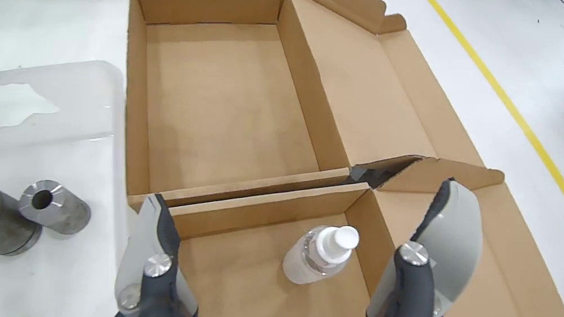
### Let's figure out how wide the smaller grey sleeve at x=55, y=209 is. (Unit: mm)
Looks like 38 mm.

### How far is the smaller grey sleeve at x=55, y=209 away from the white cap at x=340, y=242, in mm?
I'd say 244 mm.

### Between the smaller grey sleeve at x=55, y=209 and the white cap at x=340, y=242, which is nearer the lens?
The nearer one is the white cap.

